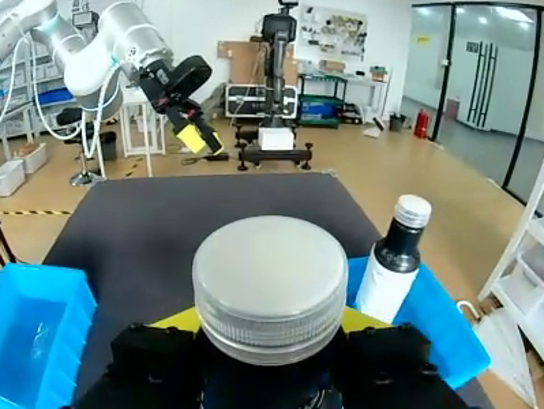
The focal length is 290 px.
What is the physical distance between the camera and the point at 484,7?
2.317 meters

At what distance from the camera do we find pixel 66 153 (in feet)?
9.155

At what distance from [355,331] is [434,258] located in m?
1.919

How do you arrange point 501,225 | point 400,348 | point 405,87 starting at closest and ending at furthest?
point 400,348
point 501,225
point 405,87

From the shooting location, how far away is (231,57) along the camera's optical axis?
3655 millimetres

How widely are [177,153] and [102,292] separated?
271.6 centimetres

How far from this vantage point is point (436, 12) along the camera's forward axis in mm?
3207

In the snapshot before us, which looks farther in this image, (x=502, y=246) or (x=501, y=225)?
(x=501, y=225)

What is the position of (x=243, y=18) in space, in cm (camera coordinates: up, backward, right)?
(270.4, -355.6, -44.3)

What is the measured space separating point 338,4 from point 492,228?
12.490 feet

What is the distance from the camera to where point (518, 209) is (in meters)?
2.256

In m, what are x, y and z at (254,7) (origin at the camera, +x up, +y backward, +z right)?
(2.868, -3.491, -0.288)

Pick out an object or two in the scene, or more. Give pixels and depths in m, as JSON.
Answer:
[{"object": "grey cap", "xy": [269, 288], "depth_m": 0.078}]

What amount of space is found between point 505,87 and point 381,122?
211.2 centimetres

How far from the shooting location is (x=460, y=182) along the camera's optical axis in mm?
2714

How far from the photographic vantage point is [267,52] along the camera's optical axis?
232.0 cm

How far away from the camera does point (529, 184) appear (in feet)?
7.482

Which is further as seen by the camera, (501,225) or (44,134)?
(44,134)
